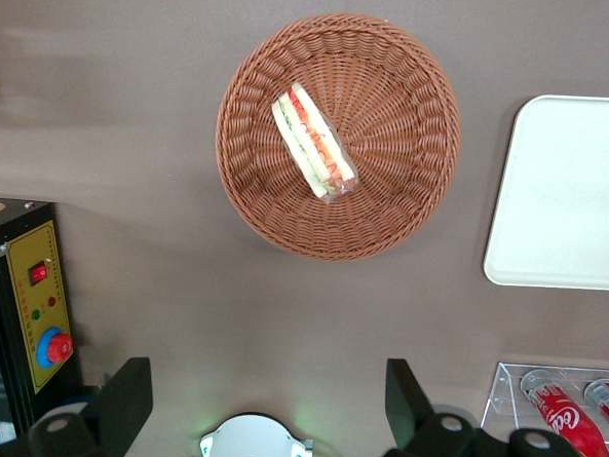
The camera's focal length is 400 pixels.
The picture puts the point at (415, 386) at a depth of 125 millimetres.
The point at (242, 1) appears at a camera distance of 481 millimetres.
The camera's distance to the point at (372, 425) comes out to 693 millimetres.
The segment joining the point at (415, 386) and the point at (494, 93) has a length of 488 millimetres.
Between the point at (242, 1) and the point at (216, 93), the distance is 113 millimetres.
